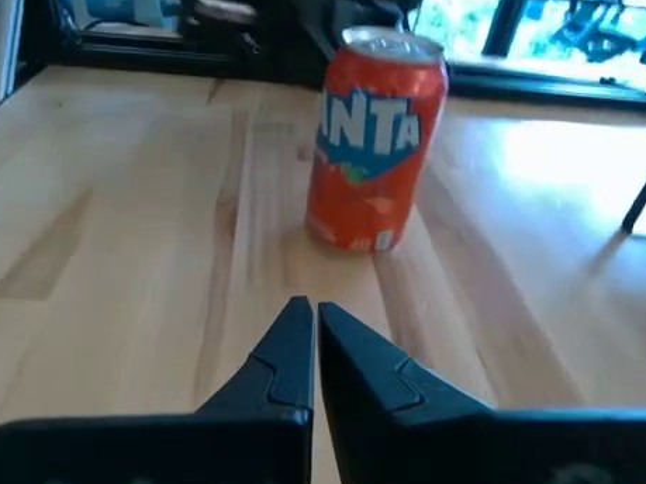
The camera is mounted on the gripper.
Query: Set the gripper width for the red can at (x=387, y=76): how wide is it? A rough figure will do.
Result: 6 centimetres
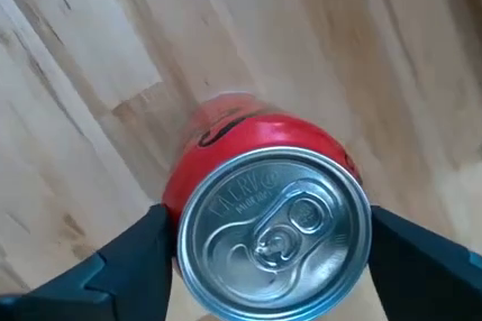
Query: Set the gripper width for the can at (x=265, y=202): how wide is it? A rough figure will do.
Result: 6 centimetres
